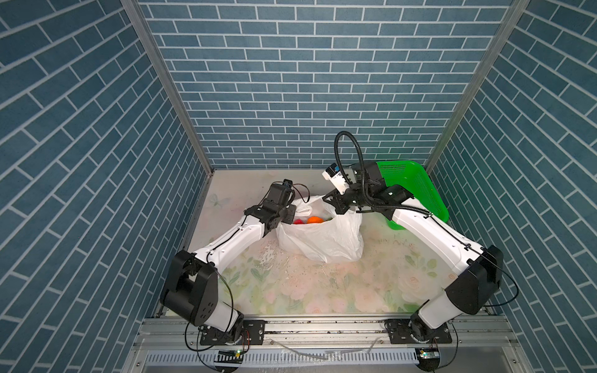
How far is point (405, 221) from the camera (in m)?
0.537
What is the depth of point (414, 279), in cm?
87.3
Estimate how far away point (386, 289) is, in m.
0.848
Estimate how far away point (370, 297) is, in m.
0.828
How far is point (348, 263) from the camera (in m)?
0.911
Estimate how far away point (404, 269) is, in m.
0.897
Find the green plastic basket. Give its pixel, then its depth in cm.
(430, 198), 104.3 cm
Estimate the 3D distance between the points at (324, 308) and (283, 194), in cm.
43.9
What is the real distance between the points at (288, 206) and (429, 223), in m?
0.449
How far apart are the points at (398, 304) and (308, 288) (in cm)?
32.5
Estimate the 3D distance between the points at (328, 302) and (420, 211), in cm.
50.6
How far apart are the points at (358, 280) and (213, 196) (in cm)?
77.3
